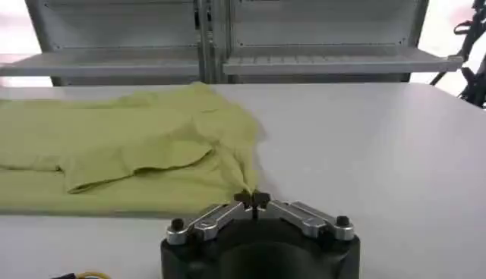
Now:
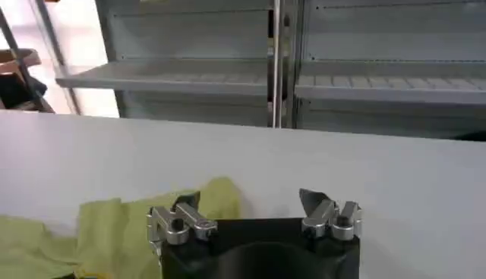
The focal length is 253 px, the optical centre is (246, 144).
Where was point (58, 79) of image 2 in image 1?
out of view
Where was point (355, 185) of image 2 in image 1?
[240, 106]
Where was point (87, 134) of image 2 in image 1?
[48, 97]
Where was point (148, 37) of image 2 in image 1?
[84, 27]
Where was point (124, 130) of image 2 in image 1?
[80, 92]
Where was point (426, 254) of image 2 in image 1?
[267, 126]
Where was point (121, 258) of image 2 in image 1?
[95, 142]
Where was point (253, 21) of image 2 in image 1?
[185, 12]
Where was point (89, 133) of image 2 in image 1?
[50, 96]
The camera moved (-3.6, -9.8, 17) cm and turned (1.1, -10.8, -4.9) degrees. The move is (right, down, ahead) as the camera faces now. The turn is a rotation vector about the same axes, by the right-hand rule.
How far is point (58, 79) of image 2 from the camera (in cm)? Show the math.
Match in image 1: out of view, so can't triangulate
Estimated depth ≈ 102.8 cm
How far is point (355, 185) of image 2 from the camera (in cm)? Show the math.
Match in image 1: (240, 106)
Lens distortion: small
Without the rotation = (240, 106) rotated by (-1.1, 10.8, 4.9) degrees = (291, 112)
Parallax in y = 112 - 185 = -73 px
Pixels from centre = 112 - 144 = -32 px
Depth = (focal length * move down - pixels from centre * move ahead) / parallax = (253 * (-9.8) - (-32) * 17) / (-73) = (-2479.4 - (-544)) / (-73) = -1935.4 / (-73) = 26.5 cm
